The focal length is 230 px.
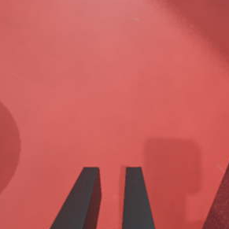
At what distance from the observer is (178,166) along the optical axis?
19.5cm

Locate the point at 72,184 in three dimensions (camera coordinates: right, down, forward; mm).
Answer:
(-29, 49, 164)

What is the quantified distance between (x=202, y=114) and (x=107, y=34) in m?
0.111

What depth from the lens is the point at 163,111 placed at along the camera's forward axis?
0.200 m

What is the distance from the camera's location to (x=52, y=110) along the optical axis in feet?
0.556

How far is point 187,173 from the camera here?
19.7cm

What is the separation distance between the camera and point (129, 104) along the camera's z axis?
7.49 inches

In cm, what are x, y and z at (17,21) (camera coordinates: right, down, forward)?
(-6.8, -6.5, 17.3)

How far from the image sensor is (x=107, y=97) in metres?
0.185

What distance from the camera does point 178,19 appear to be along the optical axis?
224 mm

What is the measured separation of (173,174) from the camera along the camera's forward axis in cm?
19.2

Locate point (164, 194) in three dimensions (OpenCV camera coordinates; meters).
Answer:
(0.041, 0.065, 0.186)

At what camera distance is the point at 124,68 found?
0.194m
